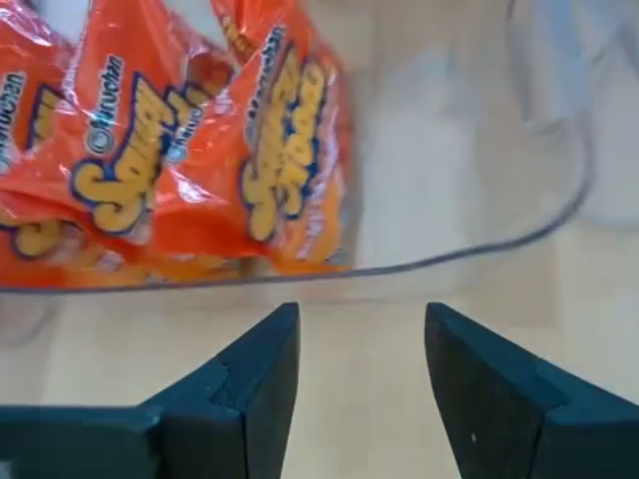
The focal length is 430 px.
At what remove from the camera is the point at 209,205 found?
0.149 m

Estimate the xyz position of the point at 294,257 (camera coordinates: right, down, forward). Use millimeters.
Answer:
(-11, 8, 198)

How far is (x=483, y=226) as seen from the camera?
0.231 m

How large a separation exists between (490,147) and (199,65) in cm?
16.4

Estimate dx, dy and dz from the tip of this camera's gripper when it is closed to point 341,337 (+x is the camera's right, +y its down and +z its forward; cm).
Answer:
(0.1, 3.1, 11.7)

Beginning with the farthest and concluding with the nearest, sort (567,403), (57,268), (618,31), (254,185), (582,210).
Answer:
(618,31)
(582,210)
(57,268)
(254,185)
(567,403)

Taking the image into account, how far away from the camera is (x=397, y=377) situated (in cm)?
21.3

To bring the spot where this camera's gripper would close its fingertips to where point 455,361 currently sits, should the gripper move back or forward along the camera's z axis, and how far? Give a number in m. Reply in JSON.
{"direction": "back", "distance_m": 0.024}

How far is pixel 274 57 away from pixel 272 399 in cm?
13.9

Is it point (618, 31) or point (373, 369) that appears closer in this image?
point (373, 369)

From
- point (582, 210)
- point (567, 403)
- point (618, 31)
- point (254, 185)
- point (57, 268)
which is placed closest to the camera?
point (567, 403)

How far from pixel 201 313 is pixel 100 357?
0.066 m

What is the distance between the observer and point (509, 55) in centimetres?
26.4

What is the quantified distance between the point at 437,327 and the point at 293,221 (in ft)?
0.354

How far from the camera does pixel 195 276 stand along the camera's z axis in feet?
0.785

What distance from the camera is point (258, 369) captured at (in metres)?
0.069

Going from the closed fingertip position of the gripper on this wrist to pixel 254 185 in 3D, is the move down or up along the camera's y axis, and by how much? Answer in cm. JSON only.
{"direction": "up", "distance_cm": 4.1}

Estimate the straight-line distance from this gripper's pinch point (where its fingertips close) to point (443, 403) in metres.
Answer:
0.028

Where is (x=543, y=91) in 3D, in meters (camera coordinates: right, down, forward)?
(0.131, -0.087, 0.251)

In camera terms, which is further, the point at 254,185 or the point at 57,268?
the point at 57,268

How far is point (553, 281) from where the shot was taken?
0.214 m

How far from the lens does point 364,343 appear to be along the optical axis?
0.222 meters

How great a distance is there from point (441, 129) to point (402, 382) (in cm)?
14.6

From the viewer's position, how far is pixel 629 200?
22.0cm

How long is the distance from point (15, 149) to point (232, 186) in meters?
0.096

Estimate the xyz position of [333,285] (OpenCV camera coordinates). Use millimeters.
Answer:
(8, 25, 237)
